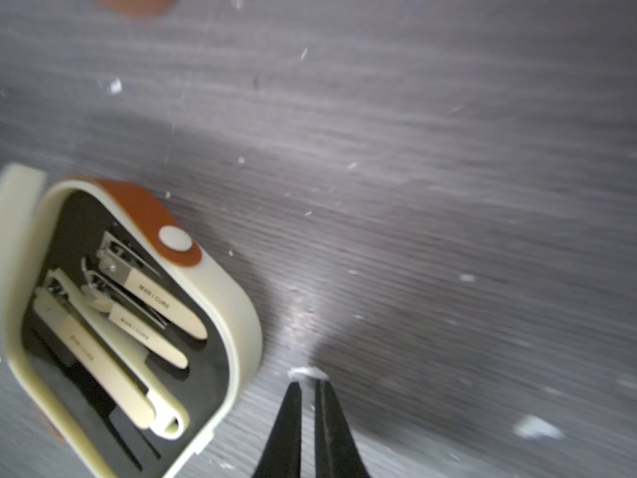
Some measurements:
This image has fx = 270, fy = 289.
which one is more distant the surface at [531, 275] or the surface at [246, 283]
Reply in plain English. the surface at [246, 283]
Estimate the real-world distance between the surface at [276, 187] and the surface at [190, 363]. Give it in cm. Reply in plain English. roughly 6.7 cm
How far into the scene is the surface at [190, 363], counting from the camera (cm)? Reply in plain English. Somewhere near 9.7 cm.
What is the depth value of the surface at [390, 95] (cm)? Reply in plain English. About 8.2 cm.
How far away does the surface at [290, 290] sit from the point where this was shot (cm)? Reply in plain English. 10.1 cm.
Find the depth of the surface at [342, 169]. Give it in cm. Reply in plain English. Depth: 8.9 cm.
